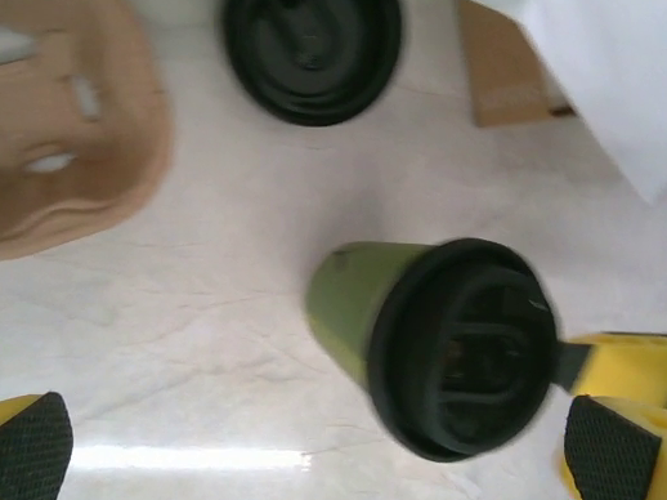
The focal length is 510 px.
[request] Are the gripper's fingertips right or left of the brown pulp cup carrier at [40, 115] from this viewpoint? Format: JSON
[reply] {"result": "right"}
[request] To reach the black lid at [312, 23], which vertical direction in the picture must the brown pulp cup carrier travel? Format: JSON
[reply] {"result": "up"}
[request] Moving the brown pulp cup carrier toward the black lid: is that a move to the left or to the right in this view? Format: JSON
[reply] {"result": "right"}
